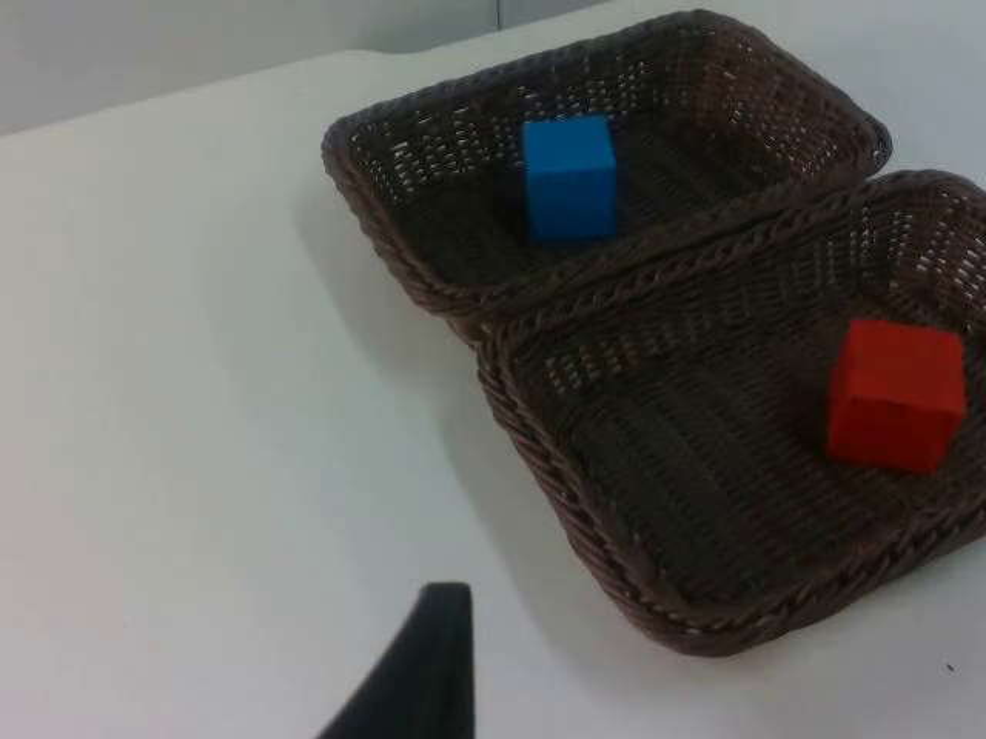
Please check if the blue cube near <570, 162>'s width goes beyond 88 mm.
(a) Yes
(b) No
b
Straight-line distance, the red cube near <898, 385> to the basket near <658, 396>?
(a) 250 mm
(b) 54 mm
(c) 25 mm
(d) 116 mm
d
